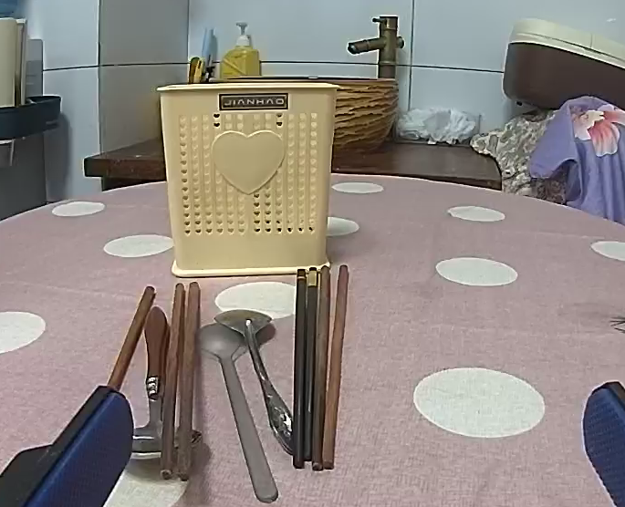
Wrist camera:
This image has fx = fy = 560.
[INFO] which farther pixel x=298, y=141 or pixel x=169, y=501: pixel x=298, y=141
[INFO] pixel x=296, y=156 camera distance: 17.2 in
[INFO] distance from pixel x=296, y=156 to pixel x=298, y=141: 0.5 in
[INFO] pixel x=169, y=501 to pixel x=80, y=201 dist: 22.8 in
